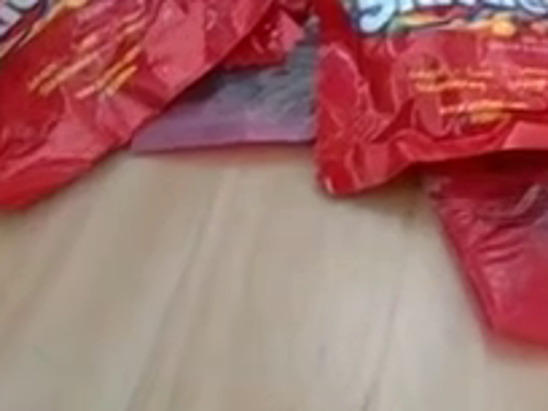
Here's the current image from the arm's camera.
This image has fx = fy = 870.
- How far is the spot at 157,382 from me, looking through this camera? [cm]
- From the viewpoint of this photo, the spot at 157,382 is 17.9 cm away.
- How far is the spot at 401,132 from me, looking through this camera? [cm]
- From the viewpoint of this photo, the spot at 401,132 is 20.2 cm away.
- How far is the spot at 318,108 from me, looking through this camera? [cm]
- From the viewpoint of this photo, the spot at 318,108 is 21.6 cm away.
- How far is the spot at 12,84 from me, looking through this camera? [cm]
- From the viewpoint of this photo, the spot at 12,84 is 22.7 cm away.
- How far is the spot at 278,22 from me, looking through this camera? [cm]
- From the viewpoint of this photo, the spot at 278,22 is 23.0 cm away.
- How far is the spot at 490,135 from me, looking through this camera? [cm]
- From the viewpoint of this photo, the spot at 490,135 is 19.6 cm away.
